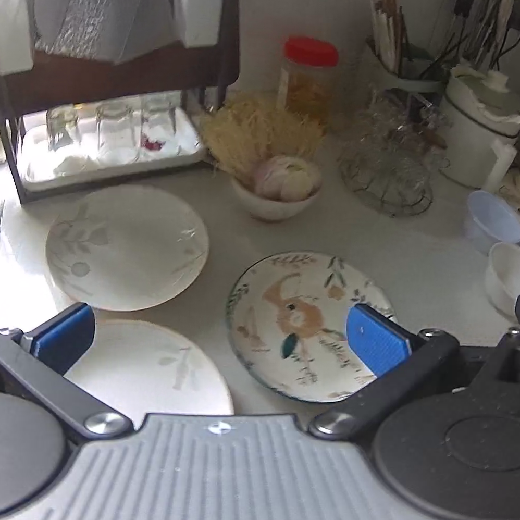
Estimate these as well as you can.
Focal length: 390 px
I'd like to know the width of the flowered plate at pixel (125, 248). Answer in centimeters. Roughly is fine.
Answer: 18 centimeters
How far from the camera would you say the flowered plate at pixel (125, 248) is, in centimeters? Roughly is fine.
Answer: 45 centimeters
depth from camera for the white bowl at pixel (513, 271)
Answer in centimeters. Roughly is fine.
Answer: 47 centimeters
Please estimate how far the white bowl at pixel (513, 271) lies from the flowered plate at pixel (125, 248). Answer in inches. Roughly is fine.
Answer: 22 inches
